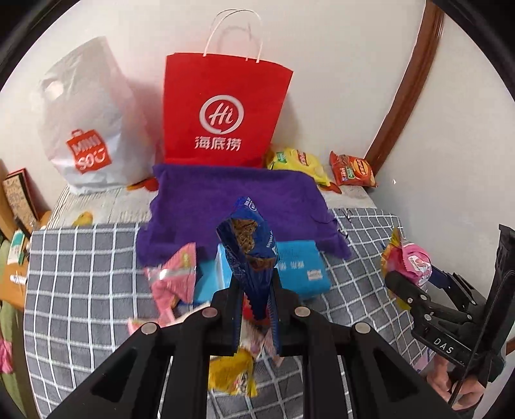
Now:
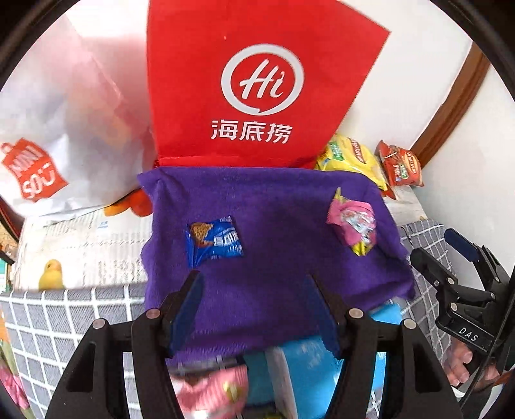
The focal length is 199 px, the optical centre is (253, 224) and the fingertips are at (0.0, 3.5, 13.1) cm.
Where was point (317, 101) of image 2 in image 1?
[253, 123]
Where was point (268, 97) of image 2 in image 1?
[225, 123]
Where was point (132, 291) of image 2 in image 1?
[140, 224]
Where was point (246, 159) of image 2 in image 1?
[215, 160]
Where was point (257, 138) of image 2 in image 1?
[221, 147]
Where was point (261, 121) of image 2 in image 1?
[222, 137]
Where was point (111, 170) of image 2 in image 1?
[137, 161]
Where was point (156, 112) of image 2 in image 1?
[166, 131]
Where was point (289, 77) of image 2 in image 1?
[235, 111]
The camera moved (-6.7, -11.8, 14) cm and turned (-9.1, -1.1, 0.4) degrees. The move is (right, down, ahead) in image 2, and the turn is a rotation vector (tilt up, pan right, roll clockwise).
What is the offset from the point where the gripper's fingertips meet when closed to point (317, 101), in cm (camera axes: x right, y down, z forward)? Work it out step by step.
In image 1: (253, 123)
Lens distortion: too large to triangulate
Depth ≈ 18.6 cm
Right of the camera ≈ 7.3 cm
Down from the camera ≈ -14.0 cm
Offset = (right, down, depth) - fingertips = (7.3, -14.0, 18.6) - (0.0, 3.5, 13.1) = (7.3, -17.5, 5.5) cm
If I closed now, would that point be between the fingertips? no
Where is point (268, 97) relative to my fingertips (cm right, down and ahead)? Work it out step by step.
In image 1: (225, 123)
Lens distortion: too large to triangulate
Depth ≈ 17.8 cm
Right of the camera ≈ 1.6 cm
Down from the camera ≈ -13.3 cm
Offset = (right, down, depth) - fingertips = (1.6, -13.3, 17.8) - (0.0, 3.5, 13.1) = (1.6, -16.8, 4.7) cm
If I closed now, would that point be between the fingertips? no
